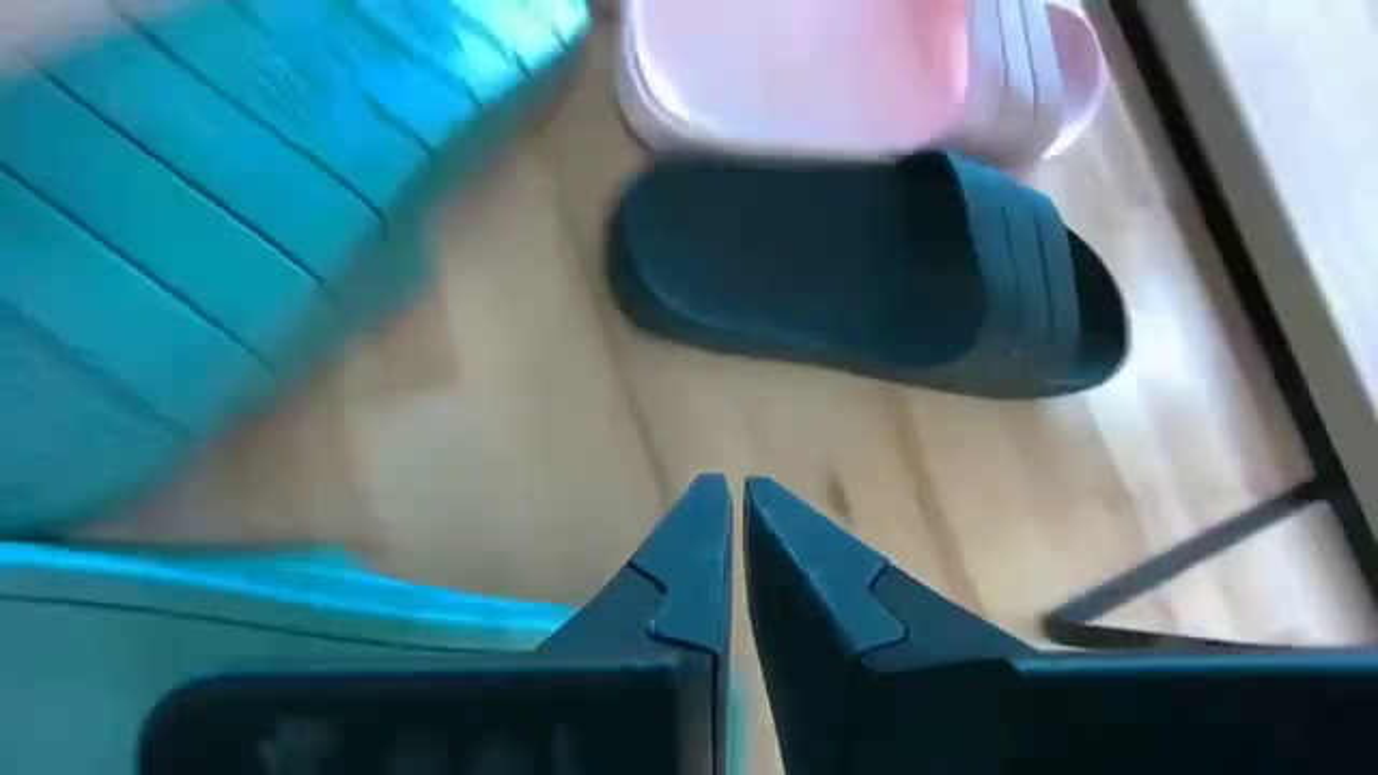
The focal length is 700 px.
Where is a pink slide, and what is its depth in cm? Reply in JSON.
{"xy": [840, 78], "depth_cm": 30.5}
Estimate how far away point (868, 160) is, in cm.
30.0
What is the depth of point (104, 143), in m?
0.181
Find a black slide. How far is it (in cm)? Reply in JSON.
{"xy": [901, 270], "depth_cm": 28.9}
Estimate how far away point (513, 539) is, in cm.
24.8
